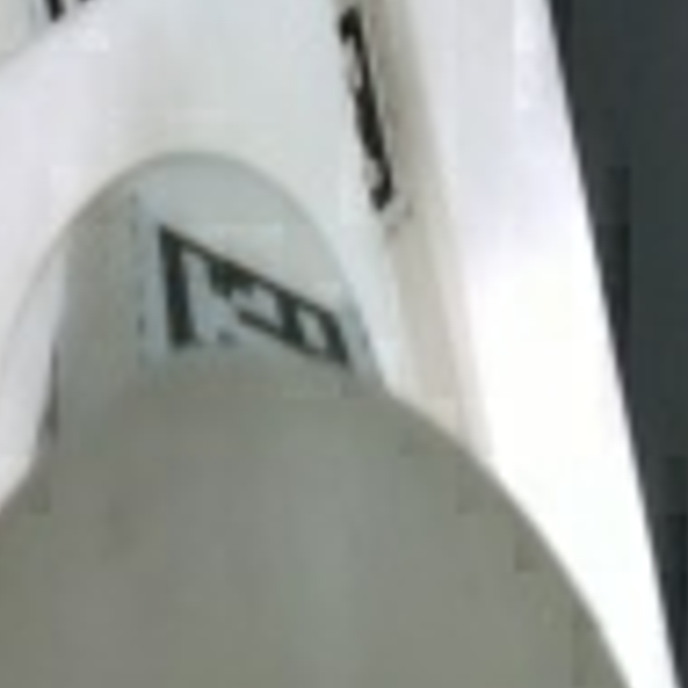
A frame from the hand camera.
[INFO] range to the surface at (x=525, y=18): 0.18 meters
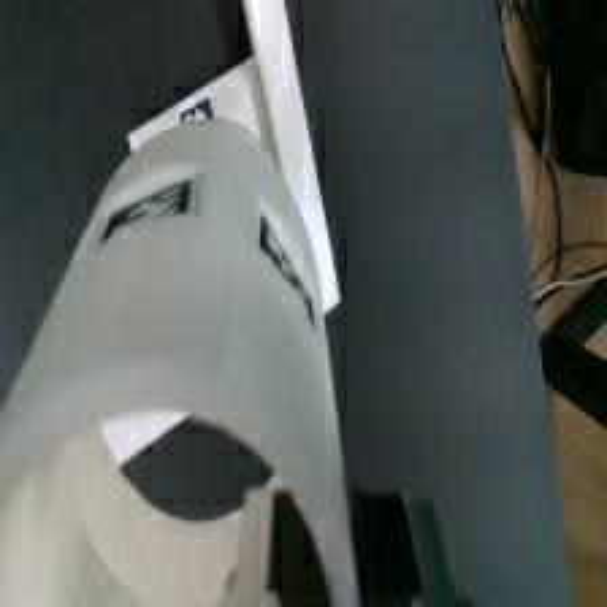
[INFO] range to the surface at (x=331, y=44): 0.30 meters
